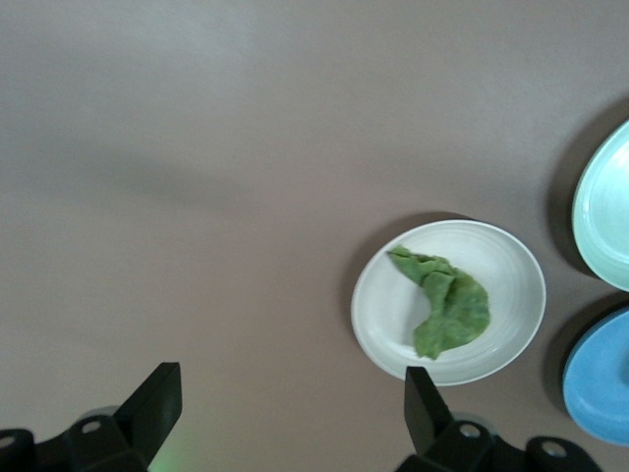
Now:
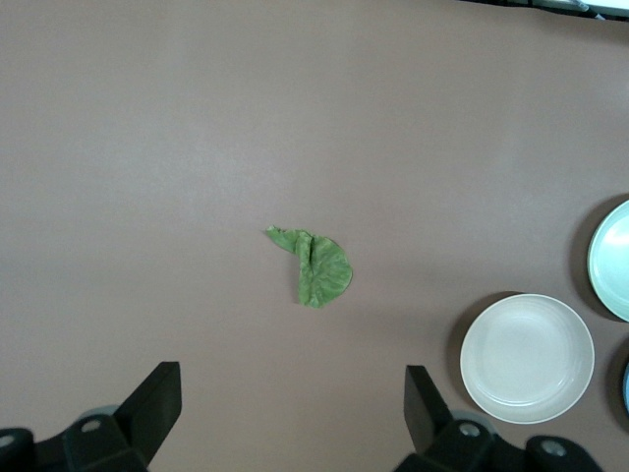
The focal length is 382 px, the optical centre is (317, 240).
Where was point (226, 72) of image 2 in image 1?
out of view
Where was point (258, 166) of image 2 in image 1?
out of view
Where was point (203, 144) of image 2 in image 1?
out of view
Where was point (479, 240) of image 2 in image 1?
[417, 124]
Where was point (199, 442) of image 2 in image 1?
[16, 340]
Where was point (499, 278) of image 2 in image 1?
[437, 190]
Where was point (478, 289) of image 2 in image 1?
[401, 201]
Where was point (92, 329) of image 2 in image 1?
out of view
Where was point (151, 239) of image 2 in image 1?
out of view
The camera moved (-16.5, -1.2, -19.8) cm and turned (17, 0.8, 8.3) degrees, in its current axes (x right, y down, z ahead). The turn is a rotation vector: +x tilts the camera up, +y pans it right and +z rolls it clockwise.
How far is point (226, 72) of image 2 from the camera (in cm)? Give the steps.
Match in image 1: out of view, so can't triangulate
Estimated depth ≈ 56.4 cm
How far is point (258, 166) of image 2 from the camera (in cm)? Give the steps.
Match in image 1: out of view, so can't triangulate
Estimated depth ≈ 57.3 cm
